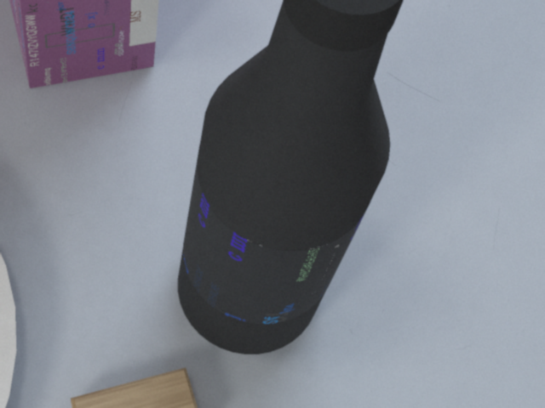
range offset the point at (490, 143) behind the bottle @ (285, 174): 8 inches
range offset the point at (404, 230) behind the point at (283, 14): 8 inches
the point at (88, 9) distance from lens: 19 inches
the point at (203, 303) depth estimate: 18 inches
camera depth of the point at (300, 111): 13 inches
the point at (14, 346) camera depth: 18 inches
3D distance between the bottle @ (285, 174) and the point at (88, 9): 7 inches
